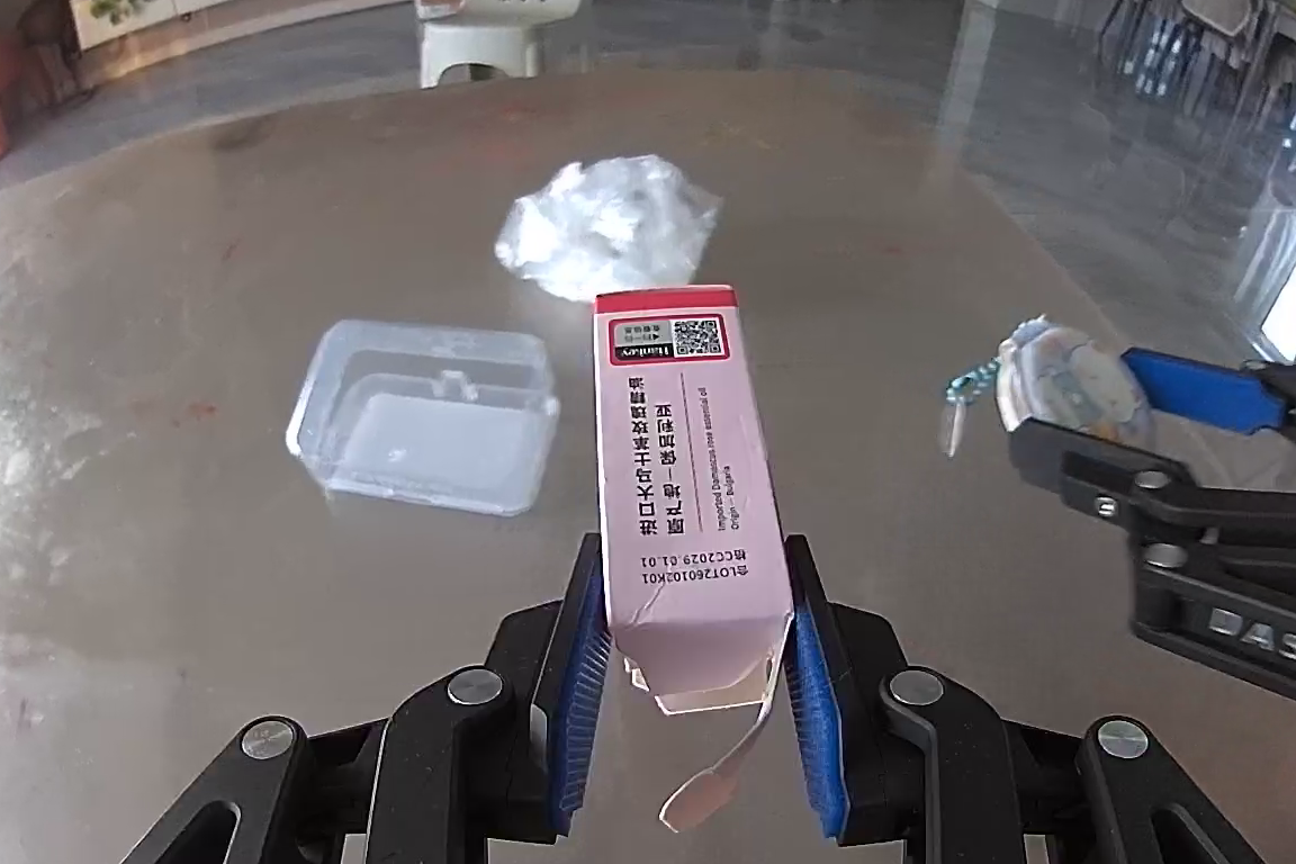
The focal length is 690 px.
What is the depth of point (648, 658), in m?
0.095
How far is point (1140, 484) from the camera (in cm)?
12.8
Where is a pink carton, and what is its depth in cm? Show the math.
Position in the image: (694, 552)
Endpoints: (600, 506), (772, 492)
Span in pixels = sqrt((772 - 600)^2 + (506 - 492)^2) = 173 px
Real span ≈ 2.6 cm
Distance from the camera = focal length * real span / span in pixels = 690 * 2.6 / 173 = 10.4 cm
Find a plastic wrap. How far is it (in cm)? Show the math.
Position in the image: (613, 222)
Endpoints: (497, 240), (715, 217)
Span in pixels = sqrt((715 - 497)^2 + (240 - 217)^2) = 219 px
Real span ≈ 9.5 cm
Distance from the camera = focal length * real span / span in pixels = 690 * 9.5 / 219 = 29.9 cm
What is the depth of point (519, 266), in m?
0.288
